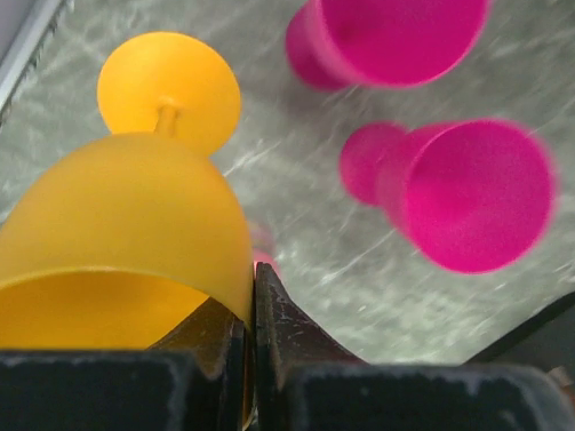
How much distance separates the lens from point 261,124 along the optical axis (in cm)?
38.0

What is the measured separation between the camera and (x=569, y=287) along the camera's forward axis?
0.448 metres

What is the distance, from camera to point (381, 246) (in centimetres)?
41.7

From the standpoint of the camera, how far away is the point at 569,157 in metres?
0.418

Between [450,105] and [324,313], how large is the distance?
218 mm

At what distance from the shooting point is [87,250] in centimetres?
9.3

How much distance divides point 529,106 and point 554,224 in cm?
11.4

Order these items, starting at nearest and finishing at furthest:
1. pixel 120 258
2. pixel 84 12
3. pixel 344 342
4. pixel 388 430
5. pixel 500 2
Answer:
pixel 388 430 < pixel 120 258 < pixel 84 12 < pixel 500 2 < pixel 344 342

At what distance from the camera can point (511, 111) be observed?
402 mm

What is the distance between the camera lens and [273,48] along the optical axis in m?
0.368

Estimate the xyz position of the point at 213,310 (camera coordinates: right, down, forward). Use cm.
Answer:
(-1.8, 2.2, 10.5)

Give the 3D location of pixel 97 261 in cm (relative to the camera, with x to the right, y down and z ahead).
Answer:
(-4.0, 1.0, 9.1)

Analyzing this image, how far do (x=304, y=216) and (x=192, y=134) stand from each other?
0.179 meters

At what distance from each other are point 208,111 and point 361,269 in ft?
0.779

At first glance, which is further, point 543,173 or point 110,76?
point 543,173

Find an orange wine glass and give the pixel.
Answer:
(120, 223)

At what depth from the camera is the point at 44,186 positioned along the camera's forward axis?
0.116 m

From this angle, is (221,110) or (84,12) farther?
(84,12)
